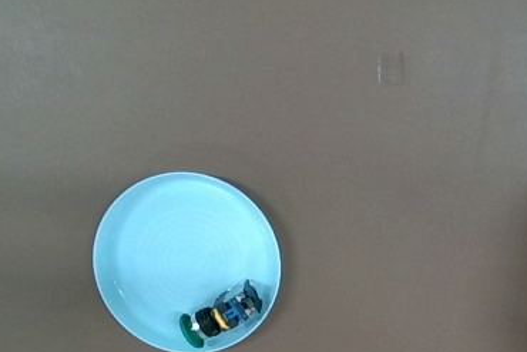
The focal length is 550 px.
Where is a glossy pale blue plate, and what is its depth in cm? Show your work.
Location: (181, 237)
Edge pixels: (93, 263), (279, 263)
Apparent size = 279 - 93 = 186 px
Real size ≈ 18.5 cm
Depth = focal length * real size / apparent size = 550 * 18.5 / 186 = 54.7 cm
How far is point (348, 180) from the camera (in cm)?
54.4
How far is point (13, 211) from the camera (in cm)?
55.5
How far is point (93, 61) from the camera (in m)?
0.521
